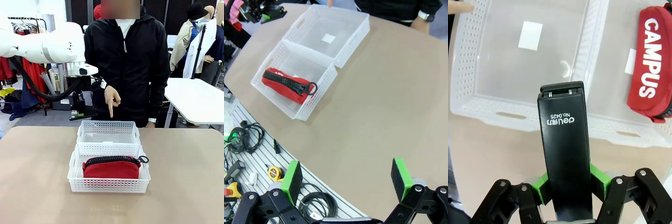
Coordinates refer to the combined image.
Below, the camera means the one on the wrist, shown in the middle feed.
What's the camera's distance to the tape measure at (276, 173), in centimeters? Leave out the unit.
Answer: 64.6
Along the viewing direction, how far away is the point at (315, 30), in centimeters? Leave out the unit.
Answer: 66.9
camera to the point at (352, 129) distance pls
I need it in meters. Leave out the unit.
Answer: 0.490
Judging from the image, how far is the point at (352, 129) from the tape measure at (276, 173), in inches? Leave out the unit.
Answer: 15.4
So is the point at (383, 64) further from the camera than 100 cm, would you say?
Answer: no
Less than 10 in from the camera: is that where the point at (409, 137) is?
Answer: no
